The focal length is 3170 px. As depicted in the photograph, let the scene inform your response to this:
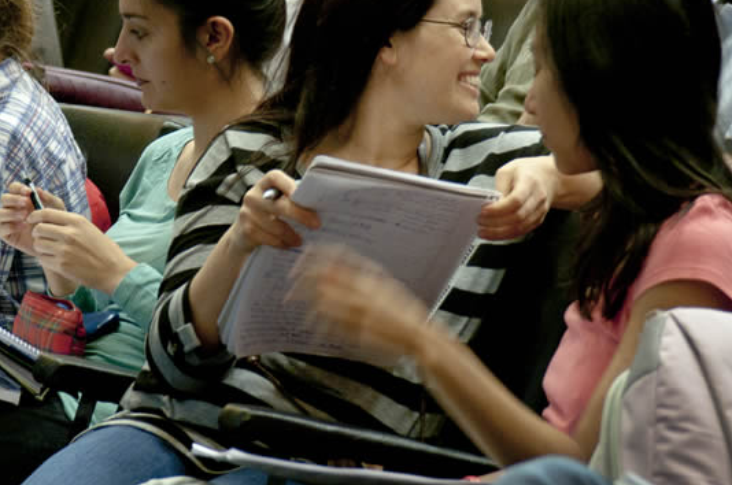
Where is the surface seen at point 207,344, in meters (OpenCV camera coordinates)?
(-0.20, 0.13, 3.99)

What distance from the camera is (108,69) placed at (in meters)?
7.82

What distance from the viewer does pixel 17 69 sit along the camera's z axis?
17.0 ft

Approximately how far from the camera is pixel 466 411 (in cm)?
324

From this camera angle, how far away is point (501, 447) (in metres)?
3.24

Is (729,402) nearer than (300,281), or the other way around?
(729,402)

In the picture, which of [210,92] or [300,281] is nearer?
[300,281]

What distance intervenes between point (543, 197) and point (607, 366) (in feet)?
1.48

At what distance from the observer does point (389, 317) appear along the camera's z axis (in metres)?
3.24

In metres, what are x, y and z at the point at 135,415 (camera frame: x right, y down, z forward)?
(-0.30, 0.23, 4.18)

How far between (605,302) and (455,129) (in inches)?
39.8

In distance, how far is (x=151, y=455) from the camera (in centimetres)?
404

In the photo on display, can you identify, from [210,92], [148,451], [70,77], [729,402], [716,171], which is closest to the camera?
[729,402]

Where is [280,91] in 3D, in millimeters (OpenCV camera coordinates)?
(-118, -209, 4367)

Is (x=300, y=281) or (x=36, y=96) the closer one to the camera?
(x=300, y=281)

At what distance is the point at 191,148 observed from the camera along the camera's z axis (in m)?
4.96

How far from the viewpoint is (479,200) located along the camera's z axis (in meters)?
3.44

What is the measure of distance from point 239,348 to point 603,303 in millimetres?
489

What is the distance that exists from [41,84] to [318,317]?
1.75 m

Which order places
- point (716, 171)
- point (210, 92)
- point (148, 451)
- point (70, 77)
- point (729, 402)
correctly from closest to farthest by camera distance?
point (729, 402)
point (716, 171)
point (148, 451)
point (210, 92)
point (70, 77)

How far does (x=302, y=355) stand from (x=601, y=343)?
688 millimetres

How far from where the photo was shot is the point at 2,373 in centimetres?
446

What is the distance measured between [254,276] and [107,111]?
1.91 metres
